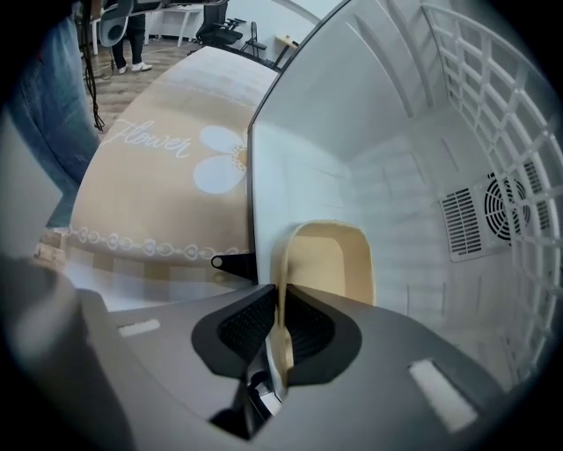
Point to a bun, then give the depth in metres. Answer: There isn't a bun in this view.
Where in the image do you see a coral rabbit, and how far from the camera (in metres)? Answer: I can't answer that: there isn't a coral rabbit in the photo.
